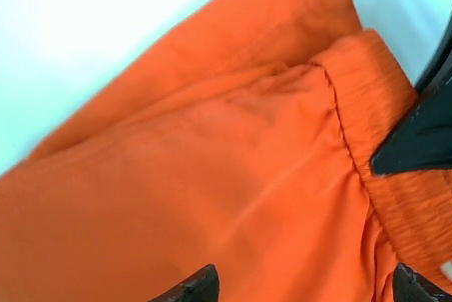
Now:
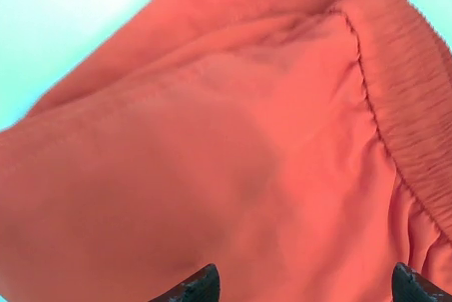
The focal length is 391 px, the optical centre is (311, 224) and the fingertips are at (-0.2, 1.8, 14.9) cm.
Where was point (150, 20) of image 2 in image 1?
[140, 72]
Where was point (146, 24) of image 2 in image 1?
[137, 76]
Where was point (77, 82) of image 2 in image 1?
[73, 129]
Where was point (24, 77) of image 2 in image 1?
[21, 123]
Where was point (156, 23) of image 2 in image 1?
[146, 74]
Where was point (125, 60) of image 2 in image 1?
[119, 108]
